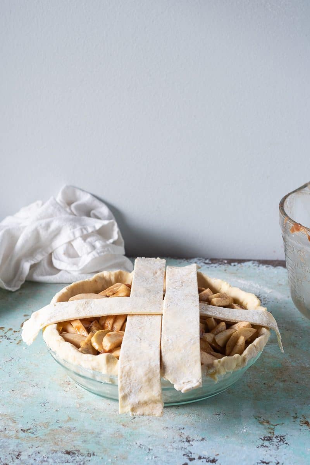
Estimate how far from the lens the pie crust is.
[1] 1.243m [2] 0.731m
2
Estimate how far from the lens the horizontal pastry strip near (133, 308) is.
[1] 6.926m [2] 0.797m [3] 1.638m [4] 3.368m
2
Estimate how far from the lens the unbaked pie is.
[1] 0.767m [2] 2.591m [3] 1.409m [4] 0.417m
1
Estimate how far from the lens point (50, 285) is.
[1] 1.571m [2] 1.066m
2
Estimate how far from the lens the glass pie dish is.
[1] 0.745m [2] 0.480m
1
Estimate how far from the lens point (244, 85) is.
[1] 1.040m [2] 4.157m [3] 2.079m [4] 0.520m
1
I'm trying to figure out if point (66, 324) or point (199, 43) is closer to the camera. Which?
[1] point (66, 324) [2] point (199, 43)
1
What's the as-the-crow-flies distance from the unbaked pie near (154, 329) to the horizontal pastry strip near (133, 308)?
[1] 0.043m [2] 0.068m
1
